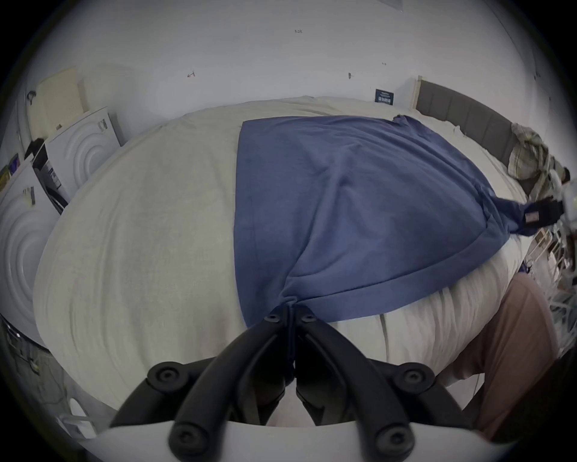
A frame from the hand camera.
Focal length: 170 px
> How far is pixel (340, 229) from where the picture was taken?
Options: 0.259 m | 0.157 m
0.157 m
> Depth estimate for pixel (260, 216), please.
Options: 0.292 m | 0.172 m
0.172 m
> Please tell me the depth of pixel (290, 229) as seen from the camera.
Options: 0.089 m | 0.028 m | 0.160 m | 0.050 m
0.160 m
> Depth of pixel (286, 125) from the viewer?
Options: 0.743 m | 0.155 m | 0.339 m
0.339 m
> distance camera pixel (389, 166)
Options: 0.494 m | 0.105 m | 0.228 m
0.228 m
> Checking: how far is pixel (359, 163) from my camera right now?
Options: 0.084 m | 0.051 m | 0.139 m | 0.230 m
0.230 m
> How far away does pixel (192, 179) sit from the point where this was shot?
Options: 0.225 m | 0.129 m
0.225 m
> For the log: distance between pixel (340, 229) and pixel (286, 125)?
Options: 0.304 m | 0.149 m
0.304 m
